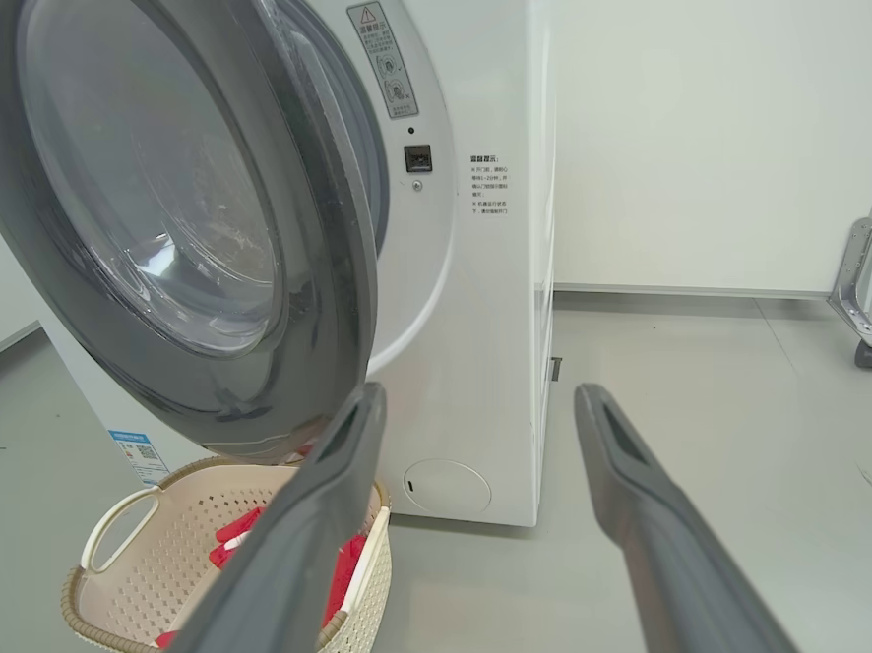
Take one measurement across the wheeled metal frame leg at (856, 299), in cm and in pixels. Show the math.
Physical size ≈ 23.7 cm
Edge pixels: (848, 242), (866, 368)
Size in pixels = √((866 − 848)² + (368 − 242)²) = 127 px
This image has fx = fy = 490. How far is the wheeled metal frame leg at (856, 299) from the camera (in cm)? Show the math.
Distance = focal length × physical size ÷ size in pixels = 490 × 23.7 ÷ 127 = 91.4 cm
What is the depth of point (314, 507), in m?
0.072
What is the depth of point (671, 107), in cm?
82.0
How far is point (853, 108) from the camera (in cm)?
75.9
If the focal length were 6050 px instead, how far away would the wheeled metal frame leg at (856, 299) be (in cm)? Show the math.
Distance = focal length × physical size ÷ size in pixels = 6050 × 23.7 ÷ 127 = 1129.0 cm
